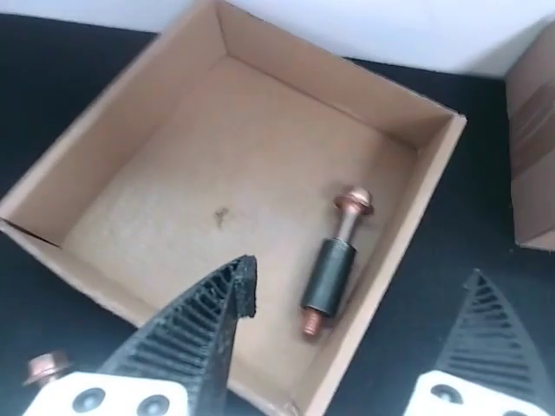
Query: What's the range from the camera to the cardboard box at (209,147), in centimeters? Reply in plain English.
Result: From where the picture was taken, the cardboard box at (209,147) is about 22.3 centimeters away.
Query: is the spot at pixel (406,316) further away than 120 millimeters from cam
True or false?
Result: true
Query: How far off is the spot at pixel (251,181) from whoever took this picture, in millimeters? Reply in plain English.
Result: From the lens, the spot at pixel (251,181) is about 216 millimeters away.
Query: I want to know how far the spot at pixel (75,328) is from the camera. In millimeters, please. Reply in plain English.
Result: Looking through the camera, the spot at pixel (75,328) is about 192 millimeters away.
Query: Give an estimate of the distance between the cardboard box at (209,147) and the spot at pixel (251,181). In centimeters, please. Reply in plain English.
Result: Straight-line distance, the cardboard box at (209,147) to the spot at pixel (251,181): 3.2 centimeters.
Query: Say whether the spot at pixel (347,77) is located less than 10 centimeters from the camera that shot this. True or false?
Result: false
